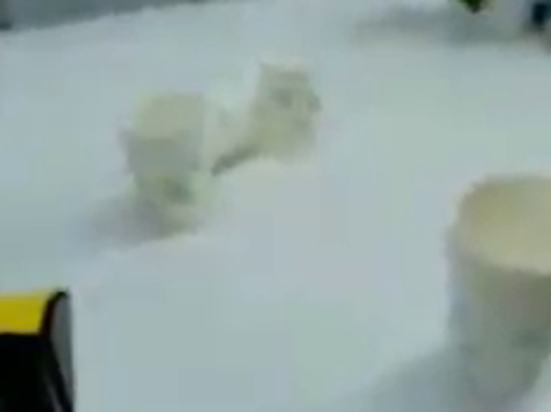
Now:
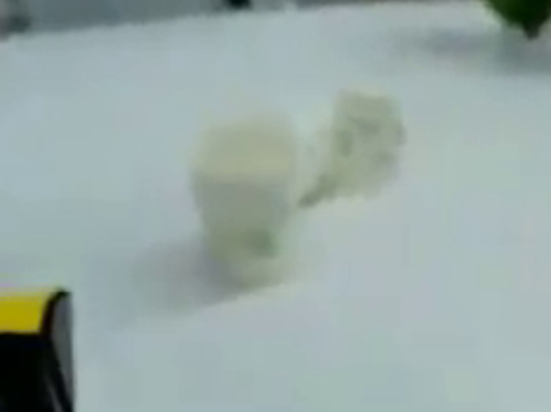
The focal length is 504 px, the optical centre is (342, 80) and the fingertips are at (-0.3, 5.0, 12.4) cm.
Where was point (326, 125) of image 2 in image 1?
[249, 96]
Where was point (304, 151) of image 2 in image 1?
[217, 118]
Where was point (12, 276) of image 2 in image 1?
out of view
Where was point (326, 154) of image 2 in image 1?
[245, 122]
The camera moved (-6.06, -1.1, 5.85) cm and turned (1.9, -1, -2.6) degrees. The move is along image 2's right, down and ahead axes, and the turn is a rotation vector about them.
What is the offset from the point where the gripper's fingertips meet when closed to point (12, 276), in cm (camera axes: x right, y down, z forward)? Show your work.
Same point in image 1: out of view, so can't triangulate
Depth ~ 26.0 cm
Right of the camera ~ -21.7 cm
Down from the camera ~ 12.9 cm
From the fingertips = (right, down, depth) - fingertips = (-21.7, 12.9, 26.0) - (-0.3, 5.0, 12.4) = (-21.4, 7.9, 13.6) cm
Between the fingers? no
